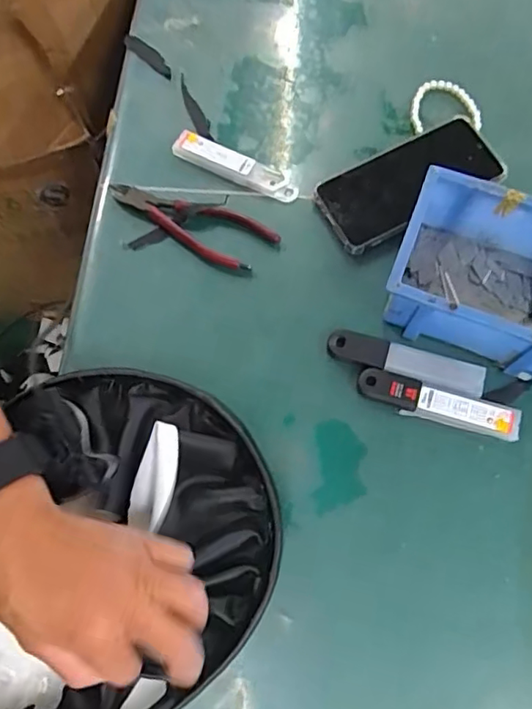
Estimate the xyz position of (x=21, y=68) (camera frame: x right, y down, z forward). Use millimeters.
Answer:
(-292, -342, 673)

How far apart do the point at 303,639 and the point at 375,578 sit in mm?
69

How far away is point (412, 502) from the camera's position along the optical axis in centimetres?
43.7

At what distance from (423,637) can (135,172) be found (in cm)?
46.4

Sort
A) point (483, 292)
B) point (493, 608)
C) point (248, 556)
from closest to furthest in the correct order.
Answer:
point (248, 556), point (493, 608), point (483, 292)

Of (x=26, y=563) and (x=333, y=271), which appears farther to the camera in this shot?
(x=333, y=271)

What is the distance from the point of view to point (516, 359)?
44.4cm

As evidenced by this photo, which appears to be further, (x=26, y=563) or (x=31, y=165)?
(x=31, y=165)

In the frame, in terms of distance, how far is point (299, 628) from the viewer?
1.349 ft

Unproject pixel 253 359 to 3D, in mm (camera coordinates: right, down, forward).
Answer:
(-10, 4, 483)

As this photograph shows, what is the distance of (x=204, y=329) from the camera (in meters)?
0.50

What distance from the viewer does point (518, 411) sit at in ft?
1.48

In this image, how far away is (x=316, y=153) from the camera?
1.805 feet

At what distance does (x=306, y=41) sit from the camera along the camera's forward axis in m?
0.60

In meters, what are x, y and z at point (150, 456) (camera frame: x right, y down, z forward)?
(-0.076, 0.067, 0.370)

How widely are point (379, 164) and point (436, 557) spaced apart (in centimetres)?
34.7

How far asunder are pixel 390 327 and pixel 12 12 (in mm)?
538

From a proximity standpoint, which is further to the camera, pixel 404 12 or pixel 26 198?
pixel 26 198

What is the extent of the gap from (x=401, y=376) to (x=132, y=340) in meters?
0.23

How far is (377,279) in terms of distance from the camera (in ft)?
1.63

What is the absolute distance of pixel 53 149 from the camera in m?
0.77

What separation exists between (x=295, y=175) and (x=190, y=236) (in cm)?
11.6

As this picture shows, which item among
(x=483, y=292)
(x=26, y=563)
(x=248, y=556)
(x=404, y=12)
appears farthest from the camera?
(x=404, y=12)
